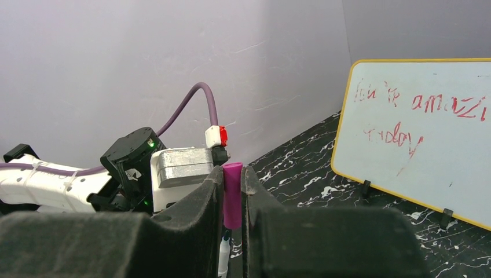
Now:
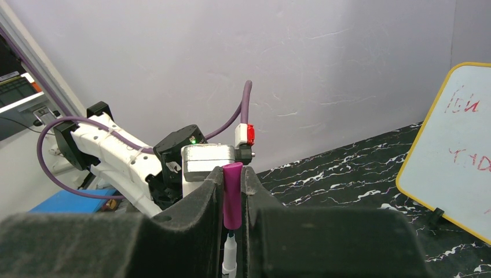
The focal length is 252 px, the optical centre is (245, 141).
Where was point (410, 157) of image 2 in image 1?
[337, 142]
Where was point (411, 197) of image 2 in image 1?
[345, 176]
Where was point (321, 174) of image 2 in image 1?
[268, 174]
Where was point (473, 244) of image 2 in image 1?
[395, 202]
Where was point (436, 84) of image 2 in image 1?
[344, 78]
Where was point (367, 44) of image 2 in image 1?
[284, 52]
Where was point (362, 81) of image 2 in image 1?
[286, 84]
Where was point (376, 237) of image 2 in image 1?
on the gripper
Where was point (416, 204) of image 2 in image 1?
[349, 181]
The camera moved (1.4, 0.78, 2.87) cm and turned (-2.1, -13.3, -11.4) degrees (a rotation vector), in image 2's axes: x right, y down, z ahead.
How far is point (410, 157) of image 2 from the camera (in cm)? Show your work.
Match in image 1: (337, 142)
Lens distortion: small
With the camera's turn undone = (337, 142) rotated by (2.1, 13.3, 11.4) degrees = (409, 159)
Disparity in y = 159 - 157 = 2 px, too small to triangulate
Depth by eye ~ 52.7 cm
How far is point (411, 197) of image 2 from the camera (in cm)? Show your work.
Match in image 1: (345, 176)
Lens distortion: small
With the camera's turn undone = (345, 176) rotated by (2.1, 13.3, 11.4) degrees = (410, 198)
Disparity in x = 410 - 411 = -1 px, too small to triangulate
Depth by eye ~ 51.1 cm
